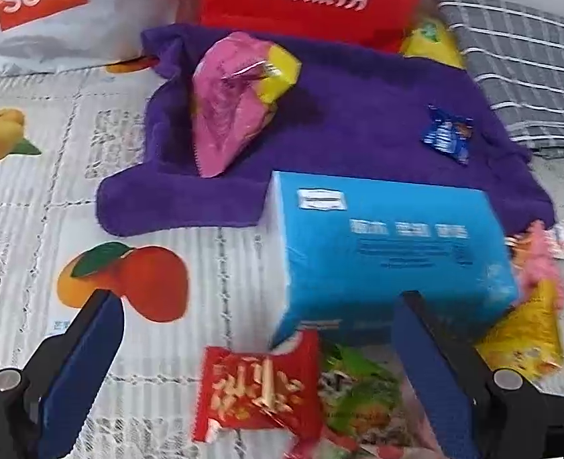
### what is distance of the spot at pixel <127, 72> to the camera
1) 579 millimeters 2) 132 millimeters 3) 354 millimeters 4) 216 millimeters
3

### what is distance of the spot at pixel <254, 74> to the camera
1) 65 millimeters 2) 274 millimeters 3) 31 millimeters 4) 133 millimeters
2

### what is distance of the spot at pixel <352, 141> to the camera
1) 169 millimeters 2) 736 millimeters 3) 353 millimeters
3

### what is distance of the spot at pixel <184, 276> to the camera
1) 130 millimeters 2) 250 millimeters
2

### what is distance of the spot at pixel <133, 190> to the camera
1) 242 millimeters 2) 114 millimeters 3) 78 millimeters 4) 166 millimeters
1

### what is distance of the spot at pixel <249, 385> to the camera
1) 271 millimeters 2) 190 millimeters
2

